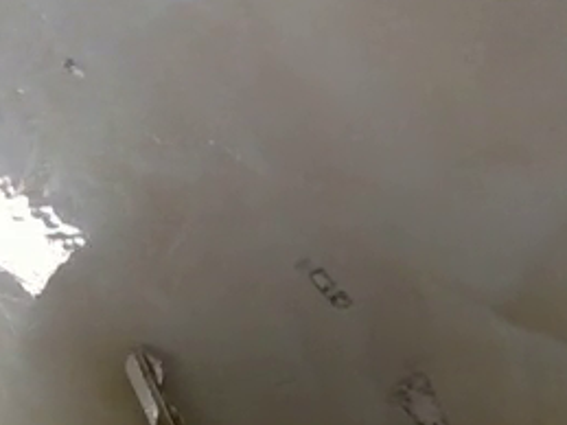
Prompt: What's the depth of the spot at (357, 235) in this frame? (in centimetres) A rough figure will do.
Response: ~9 centimetres

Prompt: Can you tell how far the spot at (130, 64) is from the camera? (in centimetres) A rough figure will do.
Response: ~9 centimetres

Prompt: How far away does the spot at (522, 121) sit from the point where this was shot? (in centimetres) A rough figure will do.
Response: ~8 centimetres

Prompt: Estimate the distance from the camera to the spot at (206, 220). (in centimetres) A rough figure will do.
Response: ~9 centimetres

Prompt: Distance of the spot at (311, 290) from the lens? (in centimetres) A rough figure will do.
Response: ~9 centimetres

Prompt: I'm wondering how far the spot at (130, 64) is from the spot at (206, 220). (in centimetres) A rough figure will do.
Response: ~2 centimetres

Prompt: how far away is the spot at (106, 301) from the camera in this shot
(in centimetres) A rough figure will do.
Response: ~9 centimetres

